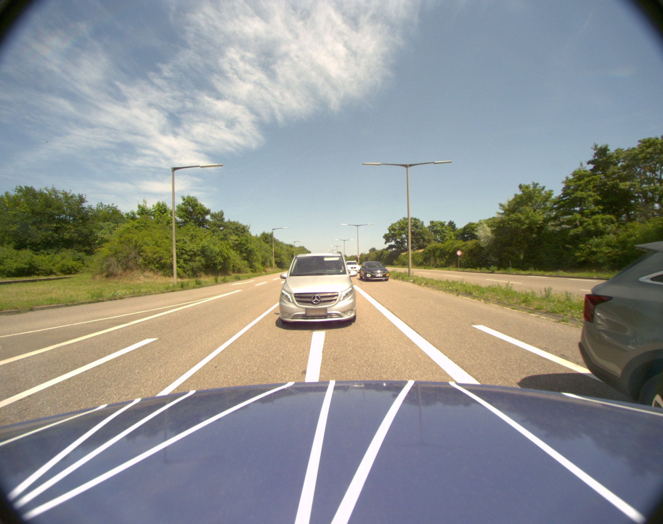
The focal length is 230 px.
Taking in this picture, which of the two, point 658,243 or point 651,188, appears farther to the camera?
point 651,188

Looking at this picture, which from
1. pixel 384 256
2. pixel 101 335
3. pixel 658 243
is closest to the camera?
pixel 101 335

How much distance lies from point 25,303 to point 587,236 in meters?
36.4

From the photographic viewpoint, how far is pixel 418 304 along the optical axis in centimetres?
871

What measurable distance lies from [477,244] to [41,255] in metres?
61.2

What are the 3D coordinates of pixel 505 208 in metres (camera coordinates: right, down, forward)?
(18.02, -5.81, 24.35)

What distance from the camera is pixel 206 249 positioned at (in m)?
25.1

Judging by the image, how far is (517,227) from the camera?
22.6 metres

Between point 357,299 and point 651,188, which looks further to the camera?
point 651,188

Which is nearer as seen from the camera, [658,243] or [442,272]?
[658,243]

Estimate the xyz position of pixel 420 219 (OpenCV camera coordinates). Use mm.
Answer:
(24396, -12434, 64481)

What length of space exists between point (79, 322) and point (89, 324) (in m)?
0.80

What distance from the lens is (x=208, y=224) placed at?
98.0 feet

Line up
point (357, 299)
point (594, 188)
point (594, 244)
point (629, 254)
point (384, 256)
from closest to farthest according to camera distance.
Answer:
point (357, 299), point (629, 254), point (594, 244), point (594, 188), point (384, 256)

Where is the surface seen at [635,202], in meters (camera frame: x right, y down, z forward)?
(22.89, -4.73, 17.61)

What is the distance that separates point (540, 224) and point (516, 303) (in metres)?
19.8

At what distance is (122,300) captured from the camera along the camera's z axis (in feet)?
40.1

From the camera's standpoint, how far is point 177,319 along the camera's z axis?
7.56 m

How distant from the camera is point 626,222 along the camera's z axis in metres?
20.0

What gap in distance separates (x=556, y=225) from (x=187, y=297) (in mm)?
30223

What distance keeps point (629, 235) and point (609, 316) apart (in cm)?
2415

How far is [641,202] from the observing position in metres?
19.3

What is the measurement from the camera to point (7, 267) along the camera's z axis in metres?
26.2
